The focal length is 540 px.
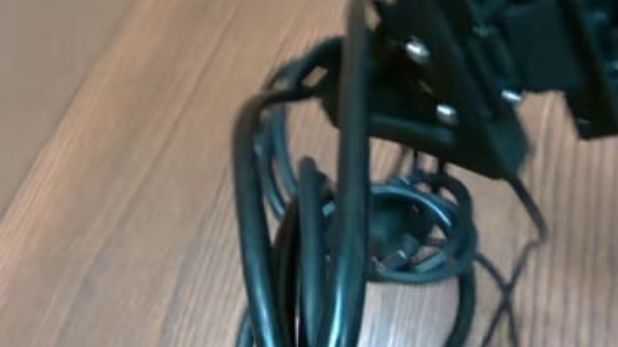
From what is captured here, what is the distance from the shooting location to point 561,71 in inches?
5.99

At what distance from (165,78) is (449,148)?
52.7 centimetres

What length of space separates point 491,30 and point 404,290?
0.312 m

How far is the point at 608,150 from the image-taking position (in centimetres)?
44.4

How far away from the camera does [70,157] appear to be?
621 mm

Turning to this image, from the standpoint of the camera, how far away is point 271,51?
616 mm

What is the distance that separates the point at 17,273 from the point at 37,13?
0.295 meters

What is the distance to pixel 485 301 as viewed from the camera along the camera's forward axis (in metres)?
0.408

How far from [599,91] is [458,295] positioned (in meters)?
0.293

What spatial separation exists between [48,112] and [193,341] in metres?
0.361

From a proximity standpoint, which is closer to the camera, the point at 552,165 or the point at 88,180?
the point at 552,165

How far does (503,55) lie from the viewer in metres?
0.154

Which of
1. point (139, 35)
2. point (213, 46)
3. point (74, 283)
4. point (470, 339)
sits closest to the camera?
point (470, 339)

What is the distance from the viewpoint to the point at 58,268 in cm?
54.2

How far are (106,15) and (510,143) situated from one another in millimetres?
665

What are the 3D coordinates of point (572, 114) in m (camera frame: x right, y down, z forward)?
(0.077, -0.017, 0.158)

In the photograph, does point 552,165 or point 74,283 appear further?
point 74,283

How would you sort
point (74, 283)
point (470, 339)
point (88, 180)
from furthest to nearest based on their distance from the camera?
point (88, 180)
point (74, 283)
point (470, 339)

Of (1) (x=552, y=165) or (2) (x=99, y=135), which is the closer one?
(1) (x=552, y=165)

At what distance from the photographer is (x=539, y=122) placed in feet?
1.562

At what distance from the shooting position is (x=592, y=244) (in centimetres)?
40.8

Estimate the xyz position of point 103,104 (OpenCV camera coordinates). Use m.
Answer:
(-0.249, -0.083, 0.653)

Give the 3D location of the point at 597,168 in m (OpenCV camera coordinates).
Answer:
(0.236, -0.004, 0.438)
